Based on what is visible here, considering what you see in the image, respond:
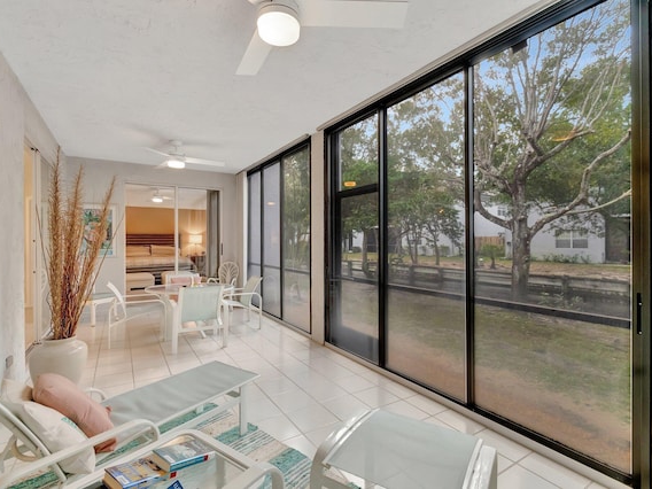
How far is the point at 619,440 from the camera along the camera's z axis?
5.76 ft

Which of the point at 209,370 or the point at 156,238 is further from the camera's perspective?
the point at 156,238

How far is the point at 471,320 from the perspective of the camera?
2506mm

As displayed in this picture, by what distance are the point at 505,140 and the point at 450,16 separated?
2.94 feet

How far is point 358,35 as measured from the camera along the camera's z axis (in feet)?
7.63

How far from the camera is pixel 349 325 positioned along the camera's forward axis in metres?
3.98

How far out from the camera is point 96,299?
5.02 metres

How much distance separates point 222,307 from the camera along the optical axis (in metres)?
4.86

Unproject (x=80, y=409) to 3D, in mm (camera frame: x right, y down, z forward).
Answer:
(-1167, 786, 1617)

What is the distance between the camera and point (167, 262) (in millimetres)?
7514

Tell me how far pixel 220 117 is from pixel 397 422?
370 centimetres

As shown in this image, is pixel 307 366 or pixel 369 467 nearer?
pixel 369 467

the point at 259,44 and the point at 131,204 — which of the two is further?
the point at 131,204

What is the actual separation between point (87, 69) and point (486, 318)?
3810 millimetres

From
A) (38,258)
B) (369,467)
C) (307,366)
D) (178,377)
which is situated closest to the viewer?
(369,467)

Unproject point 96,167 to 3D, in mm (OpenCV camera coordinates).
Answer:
(-4200, -1424, 6221)

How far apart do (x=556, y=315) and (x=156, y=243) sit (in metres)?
8.01

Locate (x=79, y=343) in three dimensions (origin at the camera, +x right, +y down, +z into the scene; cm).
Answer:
(-199, 80, 274)

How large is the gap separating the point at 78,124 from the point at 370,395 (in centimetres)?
473

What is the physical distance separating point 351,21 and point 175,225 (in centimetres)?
620

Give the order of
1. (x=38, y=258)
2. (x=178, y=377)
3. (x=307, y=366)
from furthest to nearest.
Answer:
(x=38, y=258) → (x=307, y=366) → (x=178, y=377)

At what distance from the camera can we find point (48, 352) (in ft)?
8.45

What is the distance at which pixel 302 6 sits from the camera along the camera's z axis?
1784mm
